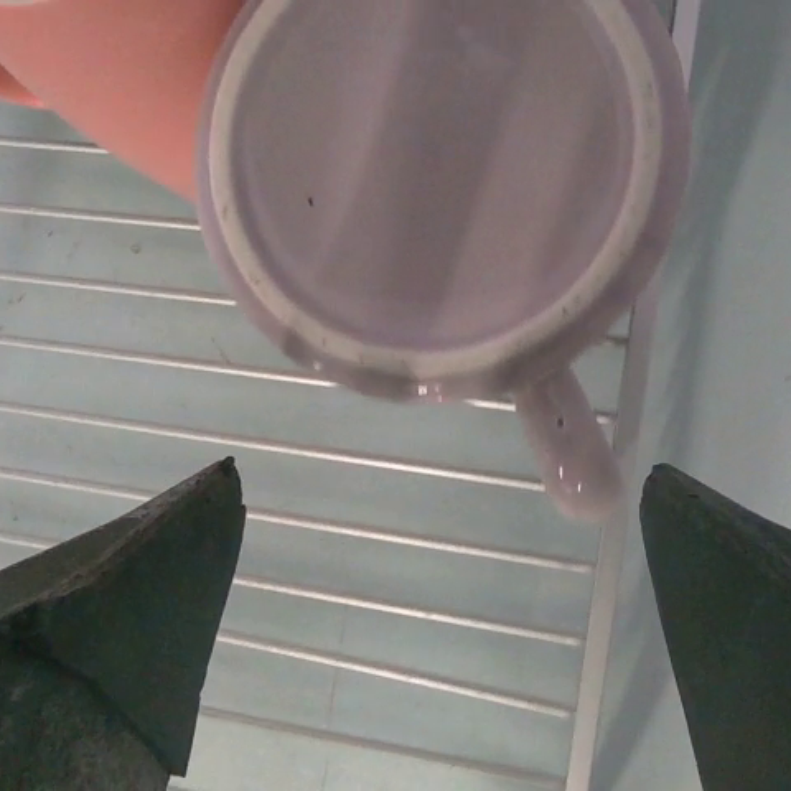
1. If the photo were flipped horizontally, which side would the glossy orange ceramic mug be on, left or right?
right
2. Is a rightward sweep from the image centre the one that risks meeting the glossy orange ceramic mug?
no
